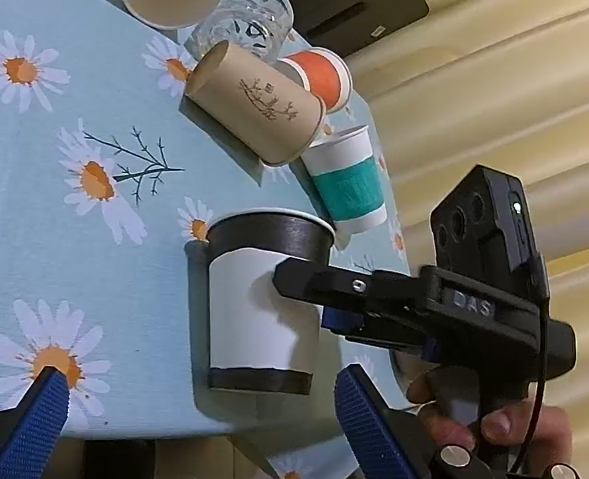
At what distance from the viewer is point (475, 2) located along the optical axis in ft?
3.648

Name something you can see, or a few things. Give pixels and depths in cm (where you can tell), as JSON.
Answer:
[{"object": "clear glass", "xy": [242, 18]}, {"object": "black-and-white paper cup", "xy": [265, 308], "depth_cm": 20.1}]

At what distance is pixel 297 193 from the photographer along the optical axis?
37.9 centimetres

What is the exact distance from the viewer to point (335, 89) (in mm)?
394

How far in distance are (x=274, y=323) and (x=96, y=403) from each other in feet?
0.304

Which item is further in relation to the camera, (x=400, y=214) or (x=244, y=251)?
(x=400, y=214)

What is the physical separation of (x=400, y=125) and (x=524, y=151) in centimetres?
40.4

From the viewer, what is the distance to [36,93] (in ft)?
0.578

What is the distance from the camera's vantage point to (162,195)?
0.768 feet

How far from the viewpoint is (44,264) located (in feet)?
0.517

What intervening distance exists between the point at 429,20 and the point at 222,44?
1.215 m

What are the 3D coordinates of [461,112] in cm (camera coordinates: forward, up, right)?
(112.3, 37.0, 50.7)

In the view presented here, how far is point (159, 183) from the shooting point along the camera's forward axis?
0.770ft

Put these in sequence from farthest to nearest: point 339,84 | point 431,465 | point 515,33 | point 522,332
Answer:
1. point 515,33
2. point 339,84
3. point 522,332
4. point 431,465

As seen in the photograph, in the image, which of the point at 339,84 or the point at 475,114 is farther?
the point at 475,114

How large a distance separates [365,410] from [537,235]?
0.952 m

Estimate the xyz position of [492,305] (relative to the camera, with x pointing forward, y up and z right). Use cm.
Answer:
(17.3, -2.8, 9.2)

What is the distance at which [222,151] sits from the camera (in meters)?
0.299
